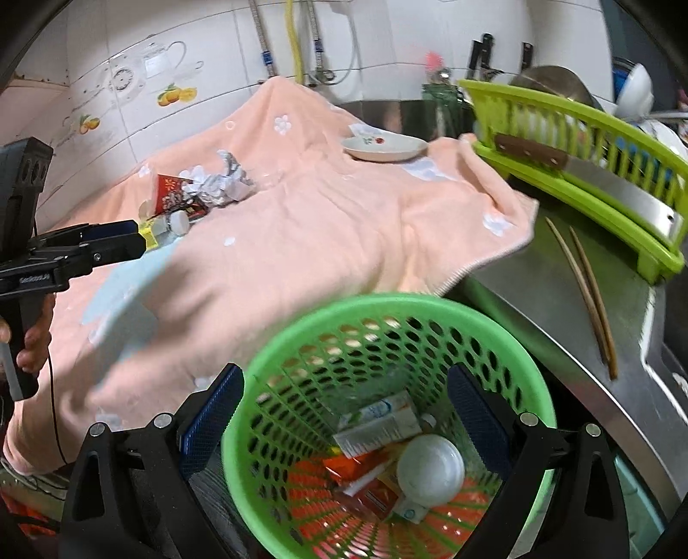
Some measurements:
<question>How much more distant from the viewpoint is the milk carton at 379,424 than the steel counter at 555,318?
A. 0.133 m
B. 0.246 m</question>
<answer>A</answer>
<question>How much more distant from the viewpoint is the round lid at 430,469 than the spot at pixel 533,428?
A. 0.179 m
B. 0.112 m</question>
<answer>A</answer>
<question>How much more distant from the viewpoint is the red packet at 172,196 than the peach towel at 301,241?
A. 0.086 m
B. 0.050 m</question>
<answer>A</answer>
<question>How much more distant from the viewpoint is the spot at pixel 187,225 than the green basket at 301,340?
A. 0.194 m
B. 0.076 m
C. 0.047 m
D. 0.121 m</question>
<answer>D</answer>
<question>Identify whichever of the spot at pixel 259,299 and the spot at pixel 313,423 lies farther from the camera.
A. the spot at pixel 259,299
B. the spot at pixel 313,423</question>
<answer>B</answer>
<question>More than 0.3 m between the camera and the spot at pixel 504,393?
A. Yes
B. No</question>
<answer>B</answer>
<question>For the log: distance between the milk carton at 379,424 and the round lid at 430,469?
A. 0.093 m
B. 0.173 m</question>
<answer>A</answer>
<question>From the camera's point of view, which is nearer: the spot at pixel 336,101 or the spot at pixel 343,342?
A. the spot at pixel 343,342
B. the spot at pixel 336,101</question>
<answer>A</answer>
